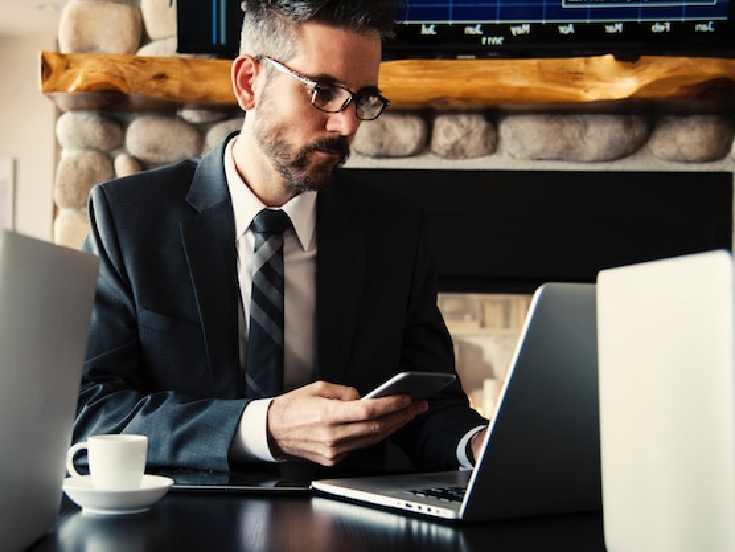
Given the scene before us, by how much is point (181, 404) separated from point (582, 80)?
1.62 meters

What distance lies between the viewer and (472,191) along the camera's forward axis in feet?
9.00

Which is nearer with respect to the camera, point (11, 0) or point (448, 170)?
point (448, 170)

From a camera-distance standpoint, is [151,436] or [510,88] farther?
[510,88]

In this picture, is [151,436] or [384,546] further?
[151,436]

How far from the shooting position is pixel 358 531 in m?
0.95

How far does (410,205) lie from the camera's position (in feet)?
6.32

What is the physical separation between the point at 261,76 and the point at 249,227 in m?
0.30

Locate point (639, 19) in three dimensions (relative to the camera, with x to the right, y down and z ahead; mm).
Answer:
(682, -644, 2637)

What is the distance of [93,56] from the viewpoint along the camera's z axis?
2.65 metres

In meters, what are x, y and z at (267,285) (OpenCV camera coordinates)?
(-0.15, 0.01, 1.61)

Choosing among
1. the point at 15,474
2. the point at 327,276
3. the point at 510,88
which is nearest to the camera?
the point at 15,474

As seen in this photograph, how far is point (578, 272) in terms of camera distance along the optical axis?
2.76 metres

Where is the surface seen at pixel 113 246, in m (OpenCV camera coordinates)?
(-0.40, -0.05, 1.65)

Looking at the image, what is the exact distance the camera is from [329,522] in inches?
38.7

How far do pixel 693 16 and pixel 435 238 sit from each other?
85cm

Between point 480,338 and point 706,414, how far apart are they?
7.33 ft

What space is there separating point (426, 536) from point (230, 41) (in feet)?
6.50

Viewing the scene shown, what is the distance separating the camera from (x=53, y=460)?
894 millimetres

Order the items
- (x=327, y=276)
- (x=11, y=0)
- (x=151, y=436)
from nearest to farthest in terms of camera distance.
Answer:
(x=151, y=436)
(x=327, y=276)
(x=11, y=0)

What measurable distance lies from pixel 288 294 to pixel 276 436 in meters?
0.50

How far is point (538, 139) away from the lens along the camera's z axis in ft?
8.94

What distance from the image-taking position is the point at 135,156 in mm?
2790
